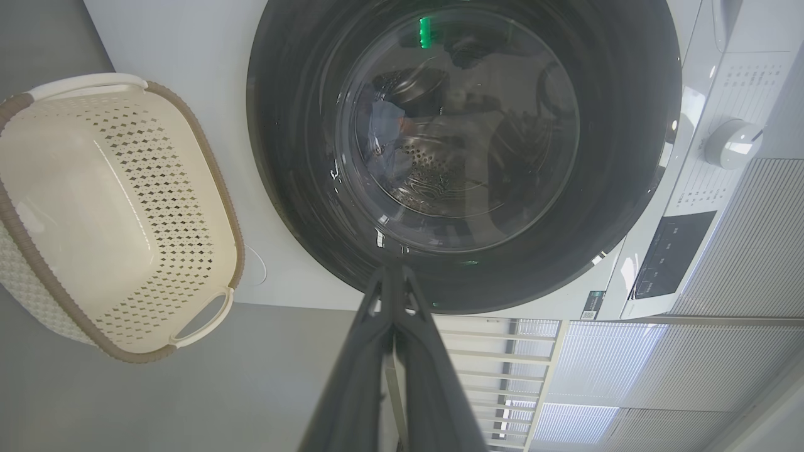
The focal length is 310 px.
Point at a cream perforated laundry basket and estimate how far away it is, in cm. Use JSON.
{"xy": [121, 242], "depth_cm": 41.5}
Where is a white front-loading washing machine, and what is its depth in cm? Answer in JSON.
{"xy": [456, 137], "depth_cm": 41.3}
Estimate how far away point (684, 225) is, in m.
0.38
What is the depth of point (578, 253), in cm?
37.4
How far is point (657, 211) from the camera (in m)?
0.37
